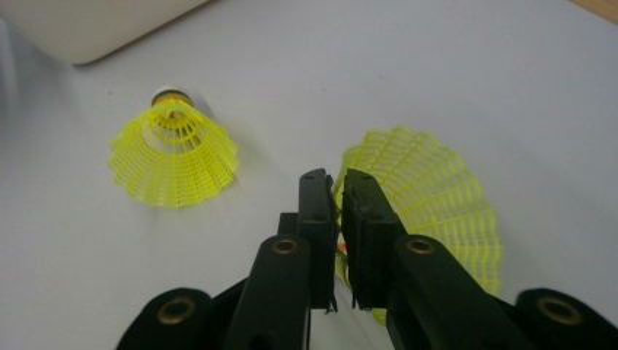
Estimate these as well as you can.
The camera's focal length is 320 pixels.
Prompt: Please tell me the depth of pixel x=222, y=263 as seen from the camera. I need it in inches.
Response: 6.9 inches

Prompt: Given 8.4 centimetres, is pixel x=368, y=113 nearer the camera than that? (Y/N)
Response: N

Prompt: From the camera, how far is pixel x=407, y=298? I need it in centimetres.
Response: 6.4 centimetres

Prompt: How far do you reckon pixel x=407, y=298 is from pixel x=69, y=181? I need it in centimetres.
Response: 24.6 centimetres

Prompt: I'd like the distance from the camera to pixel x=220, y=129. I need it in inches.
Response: 7.1 inches

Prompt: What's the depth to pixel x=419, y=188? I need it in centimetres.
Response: 16.3 centimetres

